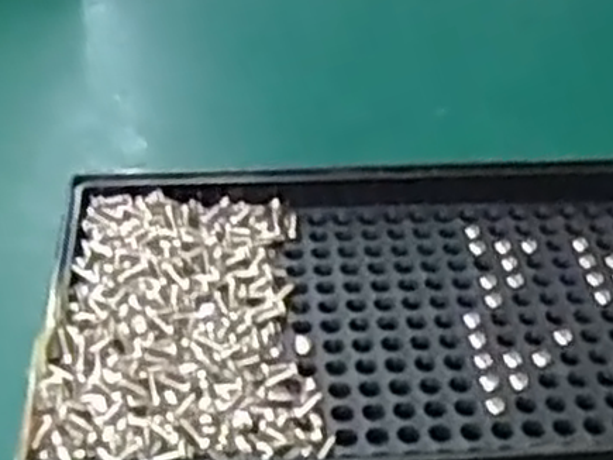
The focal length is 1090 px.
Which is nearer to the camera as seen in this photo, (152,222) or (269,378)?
(269,378)

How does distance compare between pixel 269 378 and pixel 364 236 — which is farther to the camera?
pixel 364 236

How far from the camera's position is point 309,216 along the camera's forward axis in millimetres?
257

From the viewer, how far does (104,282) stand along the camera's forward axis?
0.736 feet

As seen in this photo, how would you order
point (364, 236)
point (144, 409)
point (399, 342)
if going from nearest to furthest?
point (144, 409), point (399, 342), point (364, 236)

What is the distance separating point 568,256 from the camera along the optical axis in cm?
24.9

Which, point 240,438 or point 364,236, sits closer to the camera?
point 240,438

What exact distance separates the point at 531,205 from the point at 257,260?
0.228ft

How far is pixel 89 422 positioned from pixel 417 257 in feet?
0.284

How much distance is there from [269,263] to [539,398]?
66 millimetres

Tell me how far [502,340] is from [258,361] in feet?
0.169

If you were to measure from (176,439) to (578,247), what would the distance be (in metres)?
0.108

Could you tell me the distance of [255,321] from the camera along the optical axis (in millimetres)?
226

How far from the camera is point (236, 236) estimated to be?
0.247 m

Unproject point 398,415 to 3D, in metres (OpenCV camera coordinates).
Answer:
(0.018, 0.036, 0.210)

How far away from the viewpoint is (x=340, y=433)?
0.205 meters

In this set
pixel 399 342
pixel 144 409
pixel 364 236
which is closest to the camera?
pixel 144 409

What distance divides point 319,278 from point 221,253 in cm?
2.2

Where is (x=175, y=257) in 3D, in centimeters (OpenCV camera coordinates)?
(-2.8, 0.6, 23.4)

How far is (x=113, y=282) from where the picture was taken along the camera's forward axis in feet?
0.738

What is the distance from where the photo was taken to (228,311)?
0.226 metres

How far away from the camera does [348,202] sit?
0.260 meters

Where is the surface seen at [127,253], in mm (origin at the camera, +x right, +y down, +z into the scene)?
(-38, 5, 234)
